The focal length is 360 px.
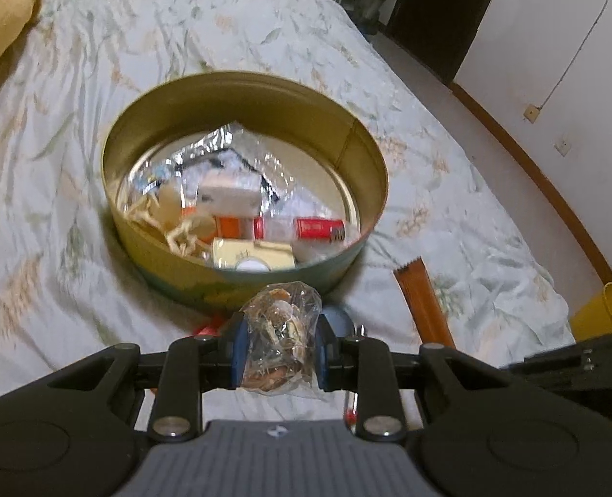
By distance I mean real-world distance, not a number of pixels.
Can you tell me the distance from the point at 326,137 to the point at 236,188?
0.176 m

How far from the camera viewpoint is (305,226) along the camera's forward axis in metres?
0.315

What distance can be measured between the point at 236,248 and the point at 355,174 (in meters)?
0.182

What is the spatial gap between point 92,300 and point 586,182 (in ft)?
6.870

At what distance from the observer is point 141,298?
27.9cm

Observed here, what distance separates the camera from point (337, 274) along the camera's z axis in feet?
1.024

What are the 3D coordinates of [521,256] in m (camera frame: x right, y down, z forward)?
(0.295, 0.012, 0.432)

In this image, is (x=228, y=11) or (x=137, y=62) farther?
(x=228, y=11)

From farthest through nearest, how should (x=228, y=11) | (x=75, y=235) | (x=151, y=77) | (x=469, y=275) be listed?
(x=228, y=11)
(x=151, y=77)
(x=469, y=275)
(x=75, y=235)

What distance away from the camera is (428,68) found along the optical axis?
2.323 meters

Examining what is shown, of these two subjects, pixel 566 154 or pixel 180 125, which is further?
pixel 566 154

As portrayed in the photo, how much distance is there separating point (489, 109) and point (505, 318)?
81.63 inches

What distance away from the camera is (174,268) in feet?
0.813

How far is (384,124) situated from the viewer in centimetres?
50.2

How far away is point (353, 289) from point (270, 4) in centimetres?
69.1

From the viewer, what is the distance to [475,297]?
37.0 cm

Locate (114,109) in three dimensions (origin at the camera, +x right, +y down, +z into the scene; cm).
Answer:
(-23.9, -17.5, 38.6)

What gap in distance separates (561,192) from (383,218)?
1.830 m

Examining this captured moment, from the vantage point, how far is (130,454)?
4.9 cm

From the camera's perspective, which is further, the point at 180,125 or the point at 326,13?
the point at 326,13

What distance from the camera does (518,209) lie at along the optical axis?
1565 mm

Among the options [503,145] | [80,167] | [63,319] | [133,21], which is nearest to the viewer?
[63,319]

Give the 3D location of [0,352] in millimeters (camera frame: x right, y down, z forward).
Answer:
(-236, 85, 199)
